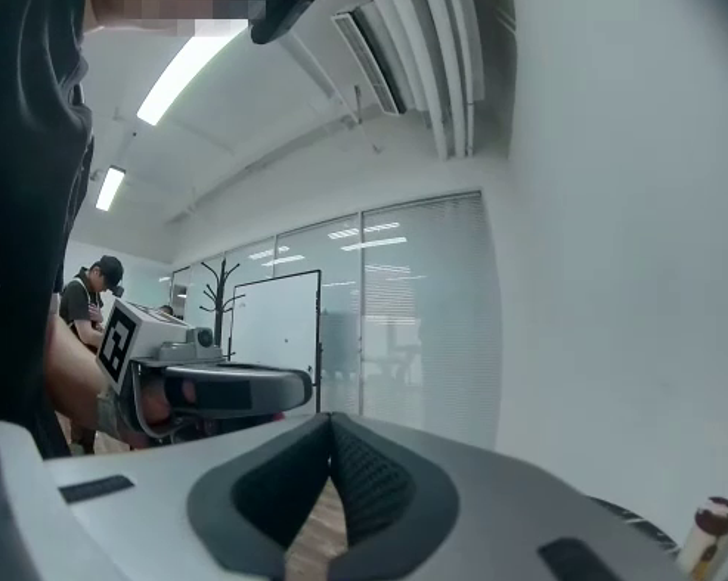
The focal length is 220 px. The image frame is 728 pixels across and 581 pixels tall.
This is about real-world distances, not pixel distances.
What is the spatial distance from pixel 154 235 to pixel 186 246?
789 mm

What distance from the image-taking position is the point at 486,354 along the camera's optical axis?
5.162ft

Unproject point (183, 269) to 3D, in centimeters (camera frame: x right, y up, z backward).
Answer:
(-326.0, 44.4, -328.1)

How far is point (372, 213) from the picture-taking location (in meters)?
2.108

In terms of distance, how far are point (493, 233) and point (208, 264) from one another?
3.660 meters

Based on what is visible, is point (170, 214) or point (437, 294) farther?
point (170, 214)

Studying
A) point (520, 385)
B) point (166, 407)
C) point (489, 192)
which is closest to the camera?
point (166, 407)

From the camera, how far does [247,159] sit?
2444 mm

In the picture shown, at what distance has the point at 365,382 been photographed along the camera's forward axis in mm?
1843

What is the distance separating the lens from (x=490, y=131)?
178.7 cm

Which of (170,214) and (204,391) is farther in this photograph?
(170,214)

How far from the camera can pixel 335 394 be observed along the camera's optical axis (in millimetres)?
1893

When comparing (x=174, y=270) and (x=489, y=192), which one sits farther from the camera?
(x=174, y=270)

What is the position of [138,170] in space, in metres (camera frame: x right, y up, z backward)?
(-3.153, 1.842, -2.034)

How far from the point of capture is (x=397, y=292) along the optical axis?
6.215 feet

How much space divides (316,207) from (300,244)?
447mm

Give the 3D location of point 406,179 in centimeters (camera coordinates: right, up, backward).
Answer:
(42.5, 105.7, -203.2)

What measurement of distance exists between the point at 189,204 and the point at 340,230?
2.879 meters

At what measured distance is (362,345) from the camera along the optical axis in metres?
1.914

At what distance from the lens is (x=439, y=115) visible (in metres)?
1.486

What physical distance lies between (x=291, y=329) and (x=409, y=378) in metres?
1.043

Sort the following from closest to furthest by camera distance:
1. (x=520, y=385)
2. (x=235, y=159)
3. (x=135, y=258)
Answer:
(x=520, y=385) < (x=235, y=159) < (x=135, y=258)

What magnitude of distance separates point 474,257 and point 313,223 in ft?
5.250
